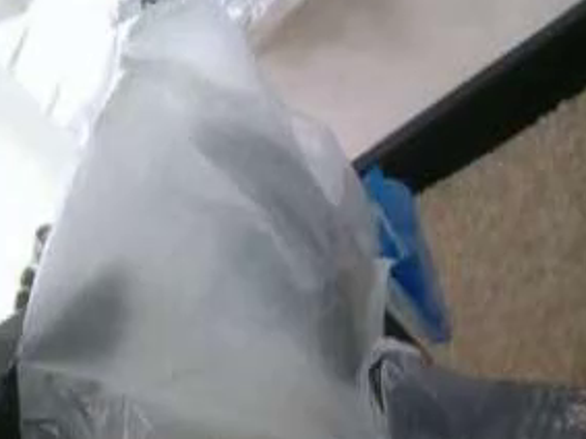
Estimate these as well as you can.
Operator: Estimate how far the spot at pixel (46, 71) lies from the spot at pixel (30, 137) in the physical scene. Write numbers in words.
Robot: One hundred eighty-four millimetres
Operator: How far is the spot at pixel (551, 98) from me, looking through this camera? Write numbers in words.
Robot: Four hundred seventy-two millimetres
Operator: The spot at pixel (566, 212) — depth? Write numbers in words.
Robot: Four hundred thirty-nine millimetres
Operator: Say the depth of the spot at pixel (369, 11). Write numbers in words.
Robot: Four hundred sixty-one millimetres
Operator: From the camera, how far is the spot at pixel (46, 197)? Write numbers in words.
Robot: Six hundred forty-four millimetres
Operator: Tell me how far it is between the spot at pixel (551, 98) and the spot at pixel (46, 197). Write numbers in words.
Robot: Four hundred fifty-two millimetres
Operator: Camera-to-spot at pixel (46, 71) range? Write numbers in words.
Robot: Four hundred twenty-seven millimetres
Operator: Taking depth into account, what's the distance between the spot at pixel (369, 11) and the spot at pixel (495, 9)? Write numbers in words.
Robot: Eighty-four millimetres
